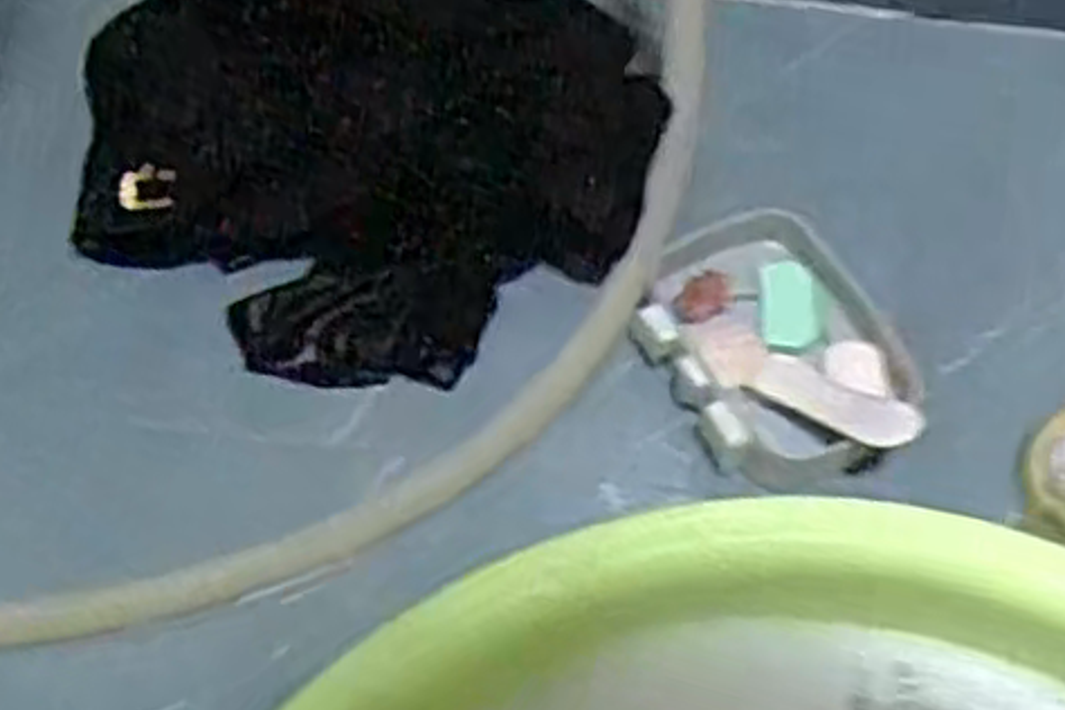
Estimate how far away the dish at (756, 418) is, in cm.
64.0
